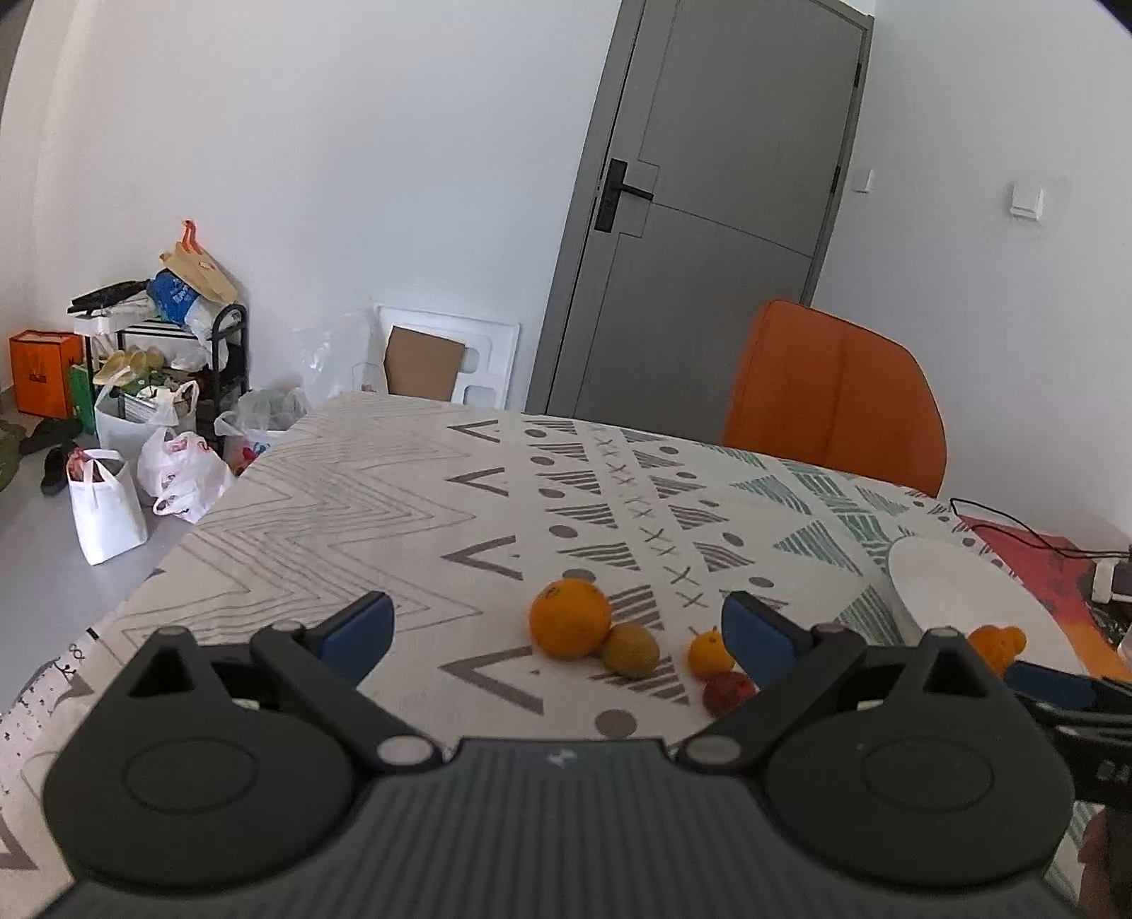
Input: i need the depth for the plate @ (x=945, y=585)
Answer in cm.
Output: 33.7 cm
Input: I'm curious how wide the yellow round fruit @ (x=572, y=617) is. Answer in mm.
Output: 37 mm
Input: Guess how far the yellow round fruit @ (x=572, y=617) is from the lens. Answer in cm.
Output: 22.6 cm
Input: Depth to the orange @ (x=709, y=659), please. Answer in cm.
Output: 23.6 cm
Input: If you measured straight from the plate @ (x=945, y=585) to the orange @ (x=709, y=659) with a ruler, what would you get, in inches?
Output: 10.3 in
